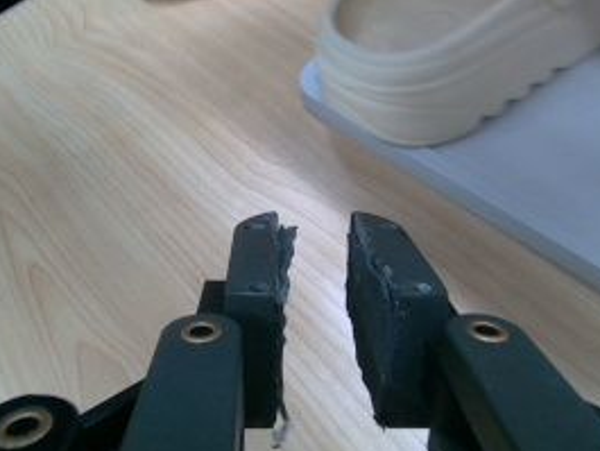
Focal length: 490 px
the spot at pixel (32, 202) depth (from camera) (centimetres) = 27
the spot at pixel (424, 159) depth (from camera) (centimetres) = 23
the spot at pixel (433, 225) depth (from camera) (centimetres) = 22
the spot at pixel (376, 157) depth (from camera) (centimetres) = 25
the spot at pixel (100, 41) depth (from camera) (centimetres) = 35
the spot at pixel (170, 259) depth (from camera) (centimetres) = 23
